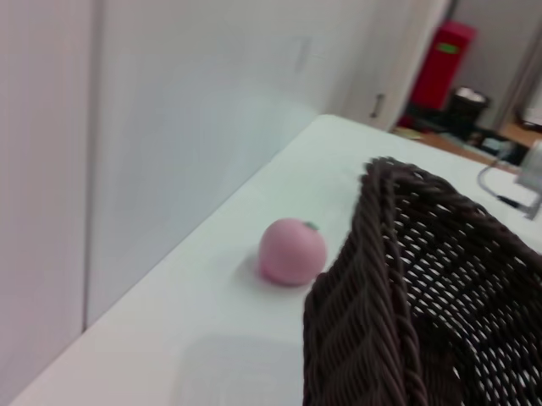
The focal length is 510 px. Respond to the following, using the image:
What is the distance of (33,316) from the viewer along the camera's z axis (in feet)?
1.100

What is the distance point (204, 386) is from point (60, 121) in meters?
0.213

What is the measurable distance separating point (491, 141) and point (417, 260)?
248 mm

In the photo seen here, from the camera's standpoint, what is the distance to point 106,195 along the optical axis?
0.359 meters

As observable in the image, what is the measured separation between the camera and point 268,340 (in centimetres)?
42.7

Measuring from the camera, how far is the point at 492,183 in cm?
76.8

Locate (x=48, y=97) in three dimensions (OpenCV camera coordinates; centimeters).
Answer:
(-11.4, -5.7, 27.5)

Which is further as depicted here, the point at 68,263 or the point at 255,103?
the point at 255,103

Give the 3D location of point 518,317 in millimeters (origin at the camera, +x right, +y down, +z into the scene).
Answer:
(172, 77, 354)

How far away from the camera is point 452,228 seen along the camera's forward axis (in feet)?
1.174

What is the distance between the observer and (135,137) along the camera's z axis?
36.6cm

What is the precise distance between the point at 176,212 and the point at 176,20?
7.14 inches

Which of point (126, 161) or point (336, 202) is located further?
point (336, 202)

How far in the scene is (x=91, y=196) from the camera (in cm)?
34.4

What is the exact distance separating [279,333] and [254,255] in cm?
10.3

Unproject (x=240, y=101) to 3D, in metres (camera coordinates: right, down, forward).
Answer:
(-0.025, -0.104, 0.520)

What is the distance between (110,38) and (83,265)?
0.520 ft

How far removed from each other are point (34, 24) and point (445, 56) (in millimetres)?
1400

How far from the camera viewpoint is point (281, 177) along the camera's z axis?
2.194ft

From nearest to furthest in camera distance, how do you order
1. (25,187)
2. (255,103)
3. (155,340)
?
(25,187)
(155,340)
(255,103)

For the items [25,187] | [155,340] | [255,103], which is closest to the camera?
[25,187]

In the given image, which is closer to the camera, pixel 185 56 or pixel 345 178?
pixel 185 56

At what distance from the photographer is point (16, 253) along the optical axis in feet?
0.976
